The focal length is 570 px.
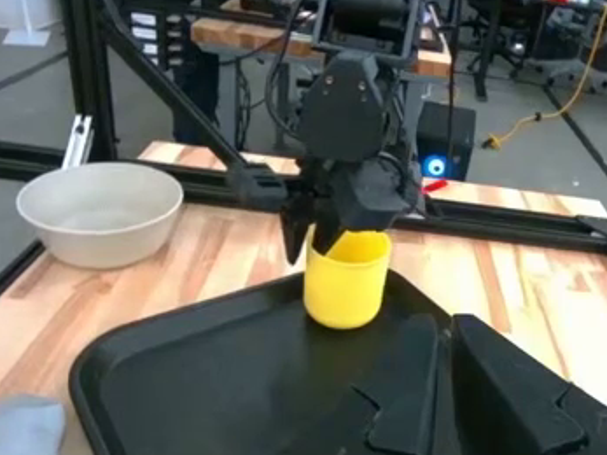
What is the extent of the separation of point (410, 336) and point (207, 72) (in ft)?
6.39

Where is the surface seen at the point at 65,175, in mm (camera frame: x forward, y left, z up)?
(738, 278, 61)

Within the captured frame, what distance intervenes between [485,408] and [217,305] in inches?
21.10

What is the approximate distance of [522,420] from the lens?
0.06 metres

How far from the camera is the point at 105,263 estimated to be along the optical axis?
674mm

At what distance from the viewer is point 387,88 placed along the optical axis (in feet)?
1.35

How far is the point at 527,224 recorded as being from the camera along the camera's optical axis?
2.631 feet

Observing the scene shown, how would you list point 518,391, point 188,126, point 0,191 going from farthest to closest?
point 0,191 → point 188,126 → point 518,391

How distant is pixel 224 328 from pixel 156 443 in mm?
145

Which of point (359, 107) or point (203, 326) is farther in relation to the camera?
point (203, 326)

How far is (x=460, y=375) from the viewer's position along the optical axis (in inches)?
3.41

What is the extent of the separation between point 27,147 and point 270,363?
53.8cm

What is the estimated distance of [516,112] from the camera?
154.51 inches

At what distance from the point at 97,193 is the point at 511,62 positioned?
437.0 centimetres

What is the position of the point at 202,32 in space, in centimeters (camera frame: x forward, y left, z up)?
(174.9, 28.4, 56.7)

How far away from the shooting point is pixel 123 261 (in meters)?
0.68

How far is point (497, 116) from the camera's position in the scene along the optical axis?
381.7cm

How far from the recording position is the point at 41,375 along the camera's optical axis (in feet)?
1.78

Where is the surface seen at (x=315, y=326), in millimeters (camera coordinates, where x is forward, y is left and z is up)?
(604, -15, -104)

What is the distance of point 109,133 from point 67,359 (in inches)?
13.88

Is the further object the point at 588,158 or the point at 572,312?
the point at 588,158

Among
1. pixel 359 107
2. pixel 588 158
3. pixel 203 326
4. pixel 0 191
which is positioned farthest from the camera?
pixel 588 158

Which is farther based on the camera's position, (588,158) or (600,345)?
(588,158)
